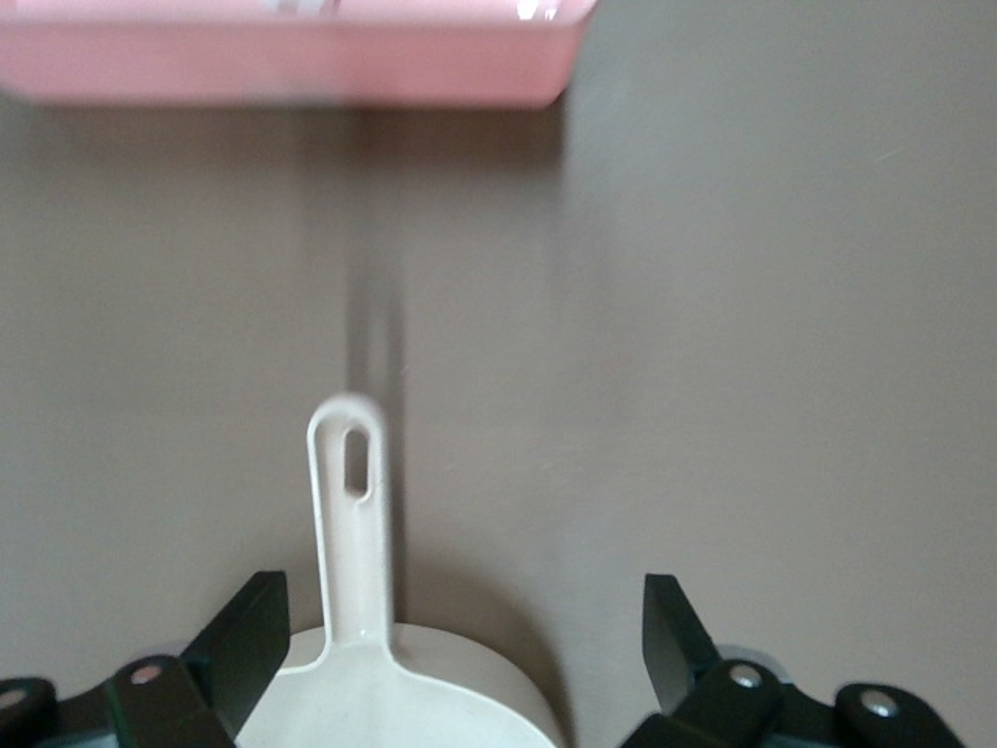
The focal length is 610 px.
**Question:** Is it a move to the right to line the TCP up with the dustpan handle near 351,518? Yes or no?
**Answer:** no

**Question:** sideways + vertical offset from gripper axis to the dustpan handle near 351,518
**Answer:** left 6.9 centimeters / down 2.2 centimeters

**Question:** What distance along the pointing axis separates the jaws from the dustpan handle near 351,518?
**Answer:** 14.8 centimeters

